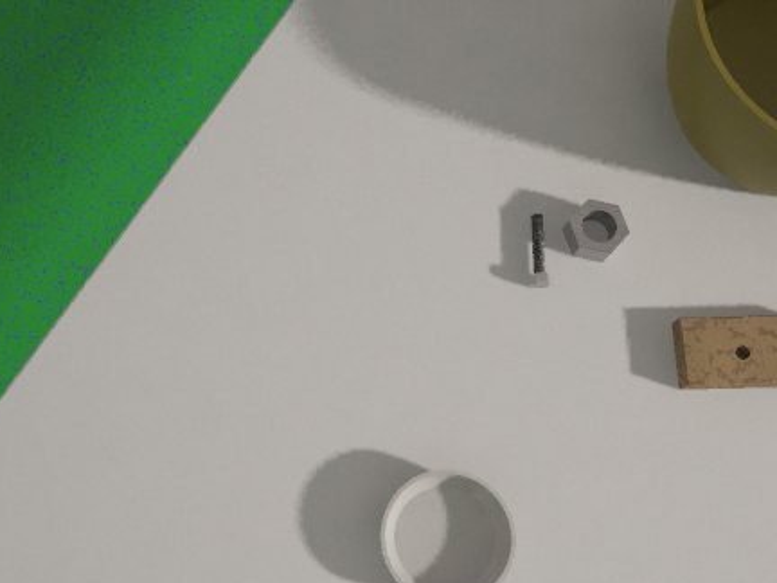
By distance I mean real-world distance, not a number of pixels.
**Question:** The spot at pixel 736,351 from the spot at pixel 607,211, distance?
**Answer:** Approximately 9 cm.

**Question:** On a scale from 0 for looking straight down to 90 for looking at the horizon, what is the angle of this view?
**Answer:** Approximately 17 deg.

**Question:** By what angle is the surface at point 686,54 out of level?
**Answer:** Approximately 85 deg.

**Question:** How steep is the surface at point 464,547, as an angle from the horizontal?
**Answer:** Approximately 0 deg.

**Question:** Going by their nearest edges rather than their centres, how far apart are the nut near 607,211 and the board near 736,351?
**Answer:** Approximately 4 cm.

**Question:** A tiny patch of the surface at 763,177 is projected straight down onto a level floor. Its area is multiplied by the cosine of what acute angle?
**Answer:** Approximately 77 deg.

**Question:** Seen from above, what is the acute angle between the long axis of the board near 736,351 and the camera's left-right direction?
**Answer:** Approximately 2 deg.

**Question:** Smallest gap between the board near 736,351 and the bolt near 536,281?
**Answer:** Approximately 6 cm.

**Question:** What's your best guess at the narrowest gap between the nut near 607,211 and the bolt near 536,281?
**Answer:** Approximately 1 cm.

